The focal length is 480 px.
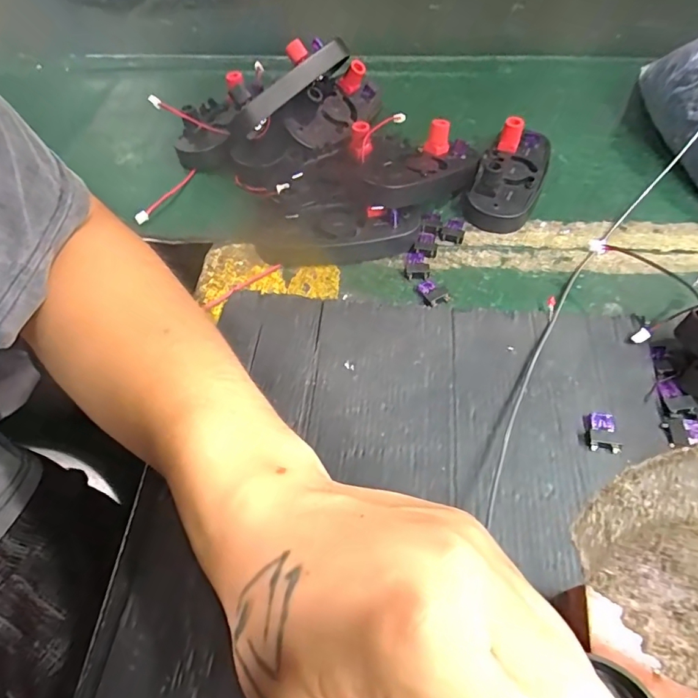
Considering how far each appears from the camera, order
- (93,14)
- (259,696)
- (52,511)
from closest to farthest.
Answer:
1. (259,696)
2. (52,511)
3. (93,14)

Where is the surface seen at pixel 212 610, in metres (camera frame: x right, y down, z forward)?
(-0.061, 0.117, 0.213)

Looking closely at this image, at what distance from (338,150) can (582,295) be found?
0.21 meters

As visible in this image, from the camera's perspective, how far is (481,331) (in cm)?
29.7

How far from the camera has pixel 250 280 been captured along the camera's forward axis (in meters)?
0.32

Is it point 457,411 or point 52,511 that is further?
point 52,511

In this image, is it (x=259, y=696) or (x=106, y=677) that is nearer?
(x=259, y=696)

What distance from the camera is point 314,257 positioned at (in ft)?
1.08

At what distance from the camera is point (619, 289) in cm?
31.8

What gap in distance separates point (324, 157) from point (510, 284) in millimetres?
179

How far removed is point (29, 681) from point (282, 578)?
0.870 ft

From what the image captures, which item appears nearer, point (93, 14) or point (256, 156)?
point (256, 156)

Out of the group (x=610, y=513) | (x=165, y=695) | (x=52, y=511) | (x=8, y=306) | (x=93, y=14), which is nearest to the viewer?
(x=610, y=513)

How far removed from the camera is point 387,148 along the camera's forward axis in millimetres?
380

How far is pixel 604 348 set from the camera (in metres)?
0.28

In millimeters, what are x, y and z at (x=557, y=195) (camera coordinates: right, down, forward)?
(171, -126, 389)

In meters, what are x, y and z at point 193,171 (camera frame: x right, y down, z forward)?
(-0.128, -0.147, 0.393)

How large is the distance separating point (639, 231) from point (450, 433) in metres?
0.22

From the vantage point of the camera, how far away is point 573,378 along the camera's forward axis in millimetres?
274

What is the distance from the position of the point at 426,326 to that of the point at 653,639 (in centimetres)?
18.5

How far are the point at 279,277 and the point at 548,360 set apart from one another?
0.18m

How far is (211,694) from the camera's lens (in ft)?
0.64

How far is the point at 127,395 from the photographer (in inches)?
8.43
